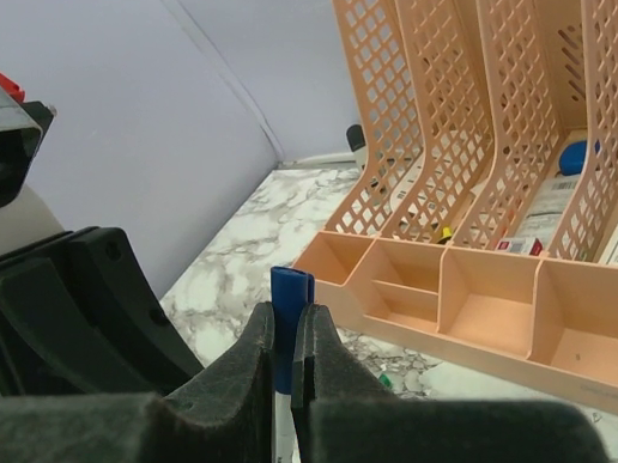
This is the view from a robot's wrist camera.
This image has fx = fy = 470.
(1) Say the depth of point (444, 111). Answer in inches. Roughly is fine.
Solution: 20 inches
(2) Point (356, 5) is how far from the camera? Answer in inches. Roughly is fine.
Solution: 21 inches
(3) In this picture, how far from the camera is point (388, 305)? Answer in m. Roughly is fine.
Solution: 0.48 metres
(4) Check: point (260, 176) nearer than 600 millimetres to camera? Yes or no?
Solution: no
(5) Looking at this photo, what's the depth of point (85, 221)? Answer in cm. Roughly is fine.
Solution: 73 centimetres
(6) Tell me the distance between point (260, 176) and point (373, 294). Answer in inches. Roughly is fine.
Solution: 21 inches
